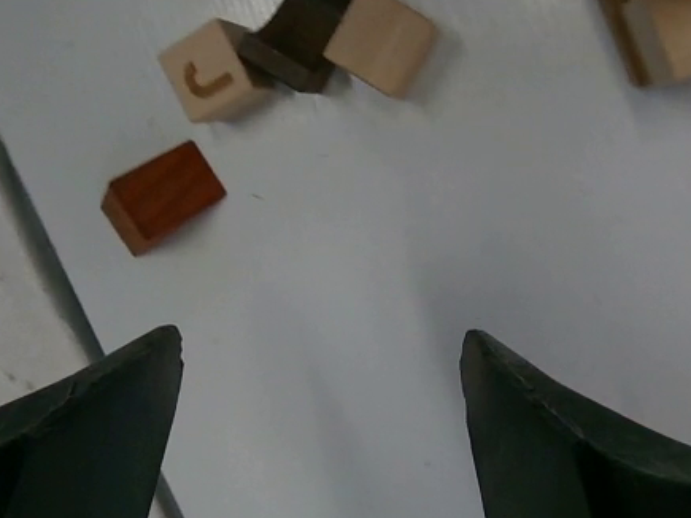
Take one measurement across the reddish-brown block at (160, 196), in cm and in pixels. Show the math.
Real span ~ 3.1 cm
Edges: (140, 165), (180, 226)
Apparent span = sqrt((180 - 140)**2 + (226 - 165)**2) = 73 px
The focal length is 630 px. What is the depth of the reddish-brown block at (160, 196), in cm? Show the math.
Distance from the camera = focal length * real span / apparent span = 630 * 3.1 / 73 = 26.8 cm
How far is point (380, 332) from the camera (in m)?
0.281
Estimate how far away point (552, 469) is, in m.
0.086
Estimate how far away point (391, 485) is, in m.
0.299
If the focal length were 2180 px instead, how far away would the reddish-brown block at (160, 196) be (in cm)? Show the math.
Distance from the camera = focal length * real span / apparent span = 2180 * 3.1 / 73 = 92.6 cm
